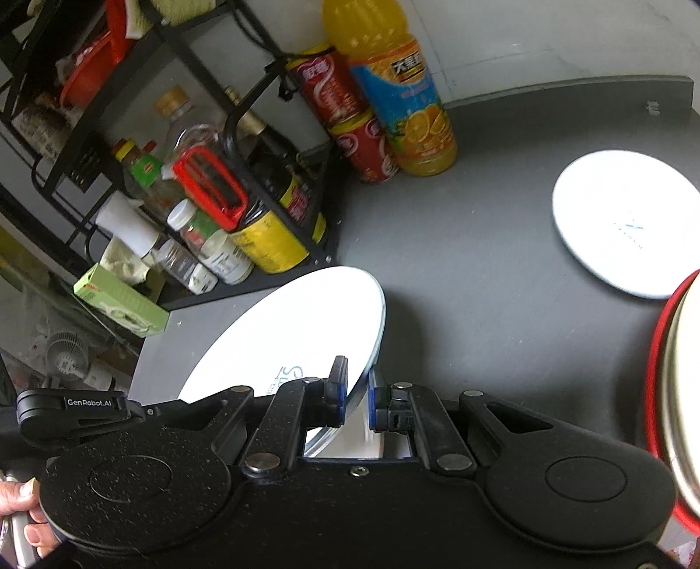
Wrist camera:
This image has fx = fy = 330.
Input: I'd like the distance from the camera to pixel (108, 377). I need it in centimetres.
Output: From the look of it, pixel (108, 377) is 101.0 cm from the camera.
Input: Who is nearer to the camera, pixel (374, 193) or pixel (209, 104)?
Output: Of pixel (209, 104) and pixel (374, 193), the one nearer the lens is pixel (209, 104).
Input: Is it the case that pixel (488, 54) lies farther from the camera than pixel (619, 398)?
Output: Yes
